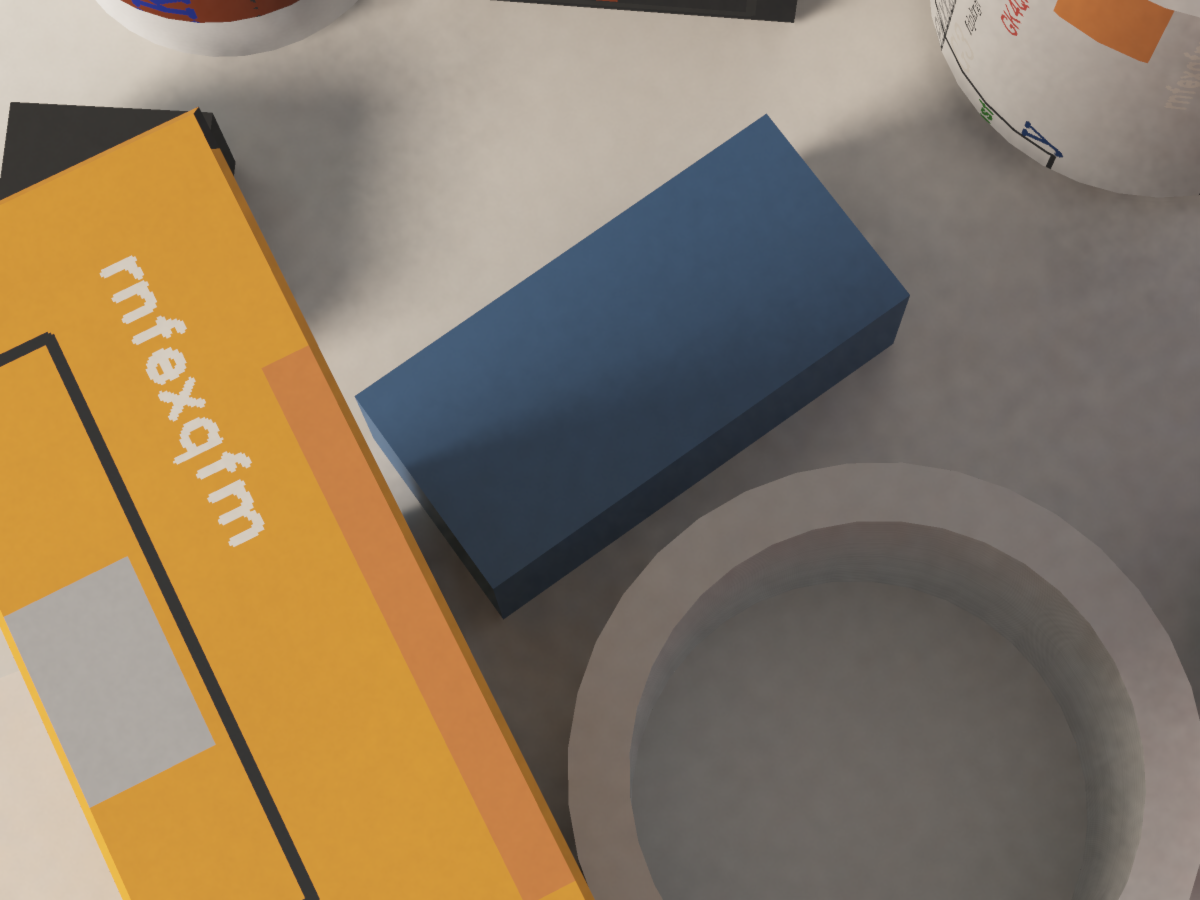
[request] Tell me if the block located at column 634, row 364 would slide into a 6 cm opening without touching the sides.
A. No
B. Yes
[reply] B
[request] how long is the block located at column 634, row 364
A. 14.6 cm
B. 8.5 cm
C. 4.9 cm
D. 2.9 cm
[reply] B
